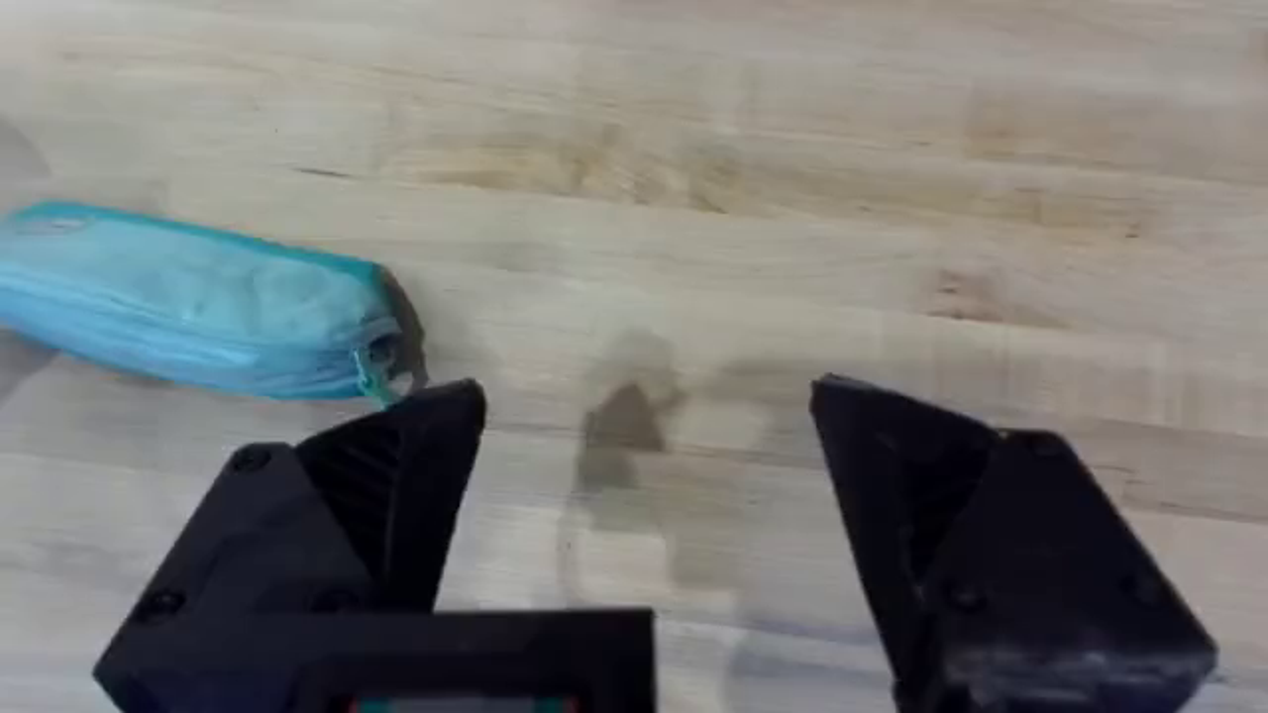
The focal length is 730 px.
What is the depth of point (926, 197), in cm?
40.4
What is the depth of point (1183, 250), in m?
0.396
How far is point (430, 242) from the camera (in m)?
0.415
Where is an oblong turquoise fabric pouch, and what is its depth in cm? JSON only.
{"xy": [195, 305], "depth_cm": 35.8}
